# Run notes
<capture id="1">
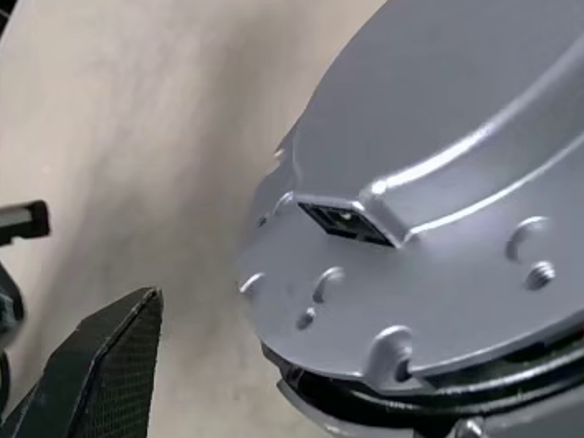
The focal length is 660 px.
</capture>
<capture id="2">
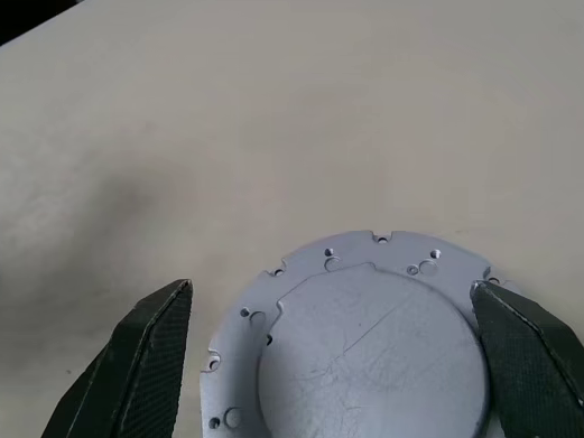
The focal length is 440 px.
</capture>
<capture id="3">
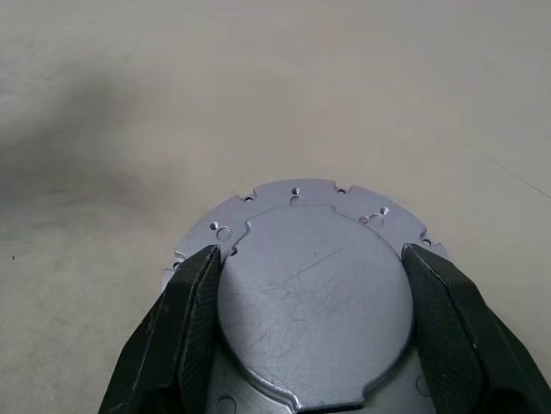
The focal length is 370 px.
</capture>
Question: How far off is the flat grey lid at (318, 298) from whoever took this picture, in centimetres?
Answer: 9.4 cm.

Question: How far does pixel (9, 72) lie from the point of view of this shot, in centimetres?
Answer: 23.4 cm.

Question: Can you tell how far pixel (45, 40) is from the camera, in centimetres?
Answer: 25.6 cm.

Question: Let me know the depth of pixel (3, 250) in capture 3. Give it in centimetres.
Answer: 15.3 cm.

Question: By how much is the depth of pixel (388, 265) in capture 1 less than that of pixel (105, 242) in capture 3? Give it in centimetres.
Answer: 8.3 cm.

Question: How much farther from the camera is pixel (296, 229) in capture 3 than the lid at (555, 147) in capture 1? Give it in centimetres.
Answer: 4.2 cm.

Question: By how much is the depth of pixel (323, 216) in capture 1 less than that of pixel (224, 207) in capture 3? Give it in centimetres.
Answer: 3.7 cm.

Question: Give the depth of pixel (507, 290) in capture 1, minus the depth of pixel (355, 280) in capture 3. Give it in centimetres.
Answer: -3.7 cm.

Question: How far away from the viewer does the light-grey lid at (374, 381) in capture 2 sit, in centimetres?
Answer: 9.0 cm.

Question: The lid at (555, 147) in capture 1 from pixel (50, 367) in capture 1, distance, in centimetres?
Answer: 6.3 cm.

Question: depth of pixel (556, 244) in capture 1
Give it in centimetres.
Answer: 6.0 cm.

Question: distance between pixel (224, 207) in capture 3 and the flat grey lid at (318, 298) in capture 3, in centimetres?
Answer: 4.2 cm.

